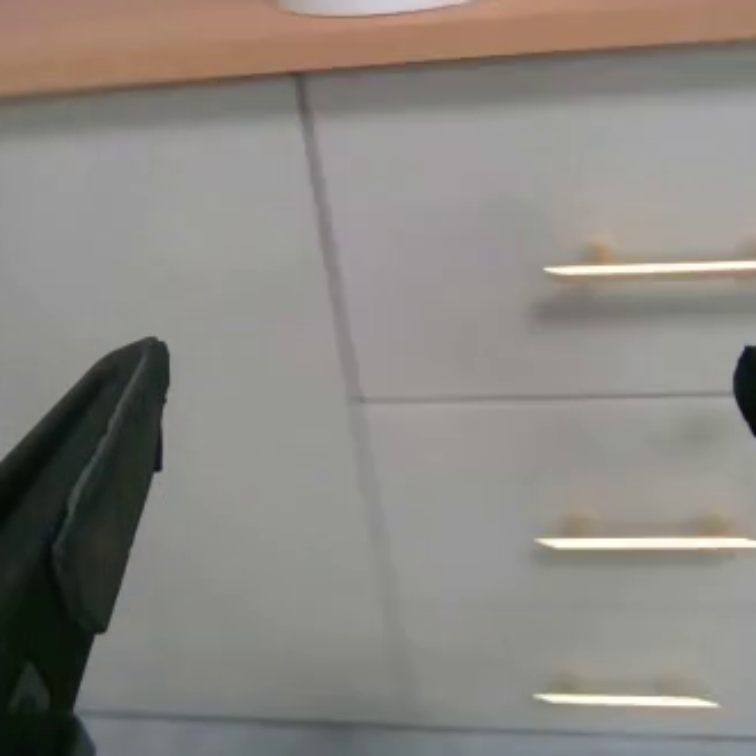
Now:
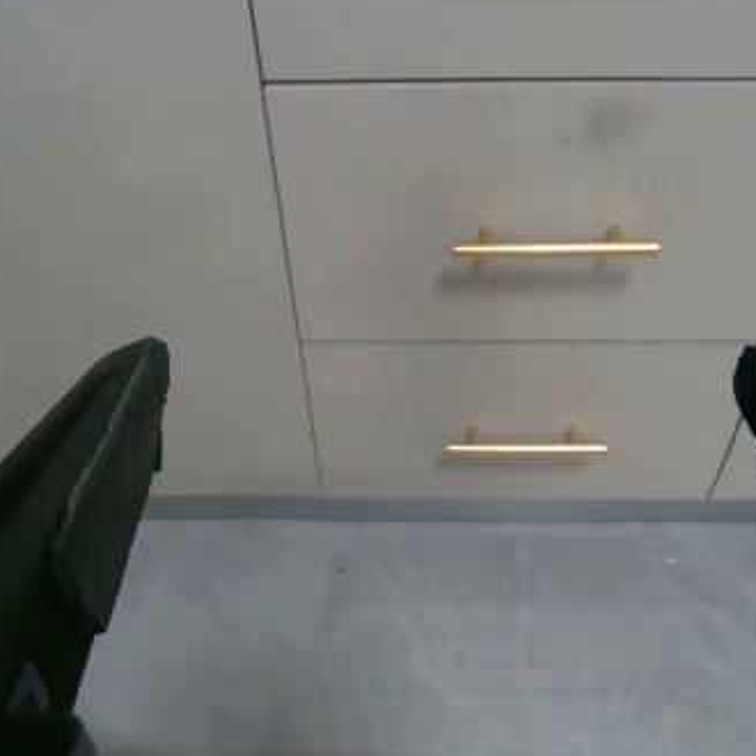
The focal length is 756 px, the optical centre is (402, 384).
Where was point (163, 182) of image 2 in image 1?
[266, 476]
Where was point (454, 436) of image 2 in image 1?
[550, 676]
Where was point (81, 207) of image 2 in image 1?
[189, 495]
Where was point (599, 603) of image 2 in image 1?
out of view
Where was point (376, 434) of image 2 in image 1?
[470, 674]
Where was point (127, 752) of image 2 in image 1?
out of view
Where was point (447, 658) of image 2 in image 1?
out of view
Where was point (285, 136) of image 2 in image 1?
[381, 440]
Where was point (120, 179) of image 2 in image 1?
[226, 474]
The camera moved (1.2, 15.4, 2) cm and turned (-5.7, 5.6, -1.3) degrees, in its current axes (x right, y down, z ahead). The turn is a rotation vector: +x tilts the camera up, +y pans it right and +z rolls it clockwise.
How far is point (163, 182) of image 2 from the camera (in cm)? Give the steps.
In image 1: (266, 476)
Lens distortion: small
With the camera's turn undone = (266, 476) rotated by (5.7, -5.6, 1.3) degrees = (188, 398)
Disparity in y = 398 - 182 = 216 px
Pixels from centre = 398 - 384 = 14 px
Depth = (focal length * move down - pixels from centre * move ahead) / disparity = (756 * 15.4 - 14 * 2) / 216 = (11642.4 - 28) / 216 = 11614.4 / 216 = 53.8 cm
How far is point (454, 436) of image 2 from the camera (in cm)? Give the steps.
In image 1: (550, 676)
Lens distortion: small
With the camera's turn undone = (550, 676) rotated by (5.7, -5.6, 1.3) degrees = (465, 591)
Disparity in y = 591 - 436 = 155 px
Pixels from centre = 591 - 384 = 207 px
Depth = (focal length * move down - pixels from centre * move ahead) / disparity = (756 * 15.4 - 207 * 2) / 155 = (11642.4 - 414) / 155 = 11228.4 / 155 = 72.4 cm
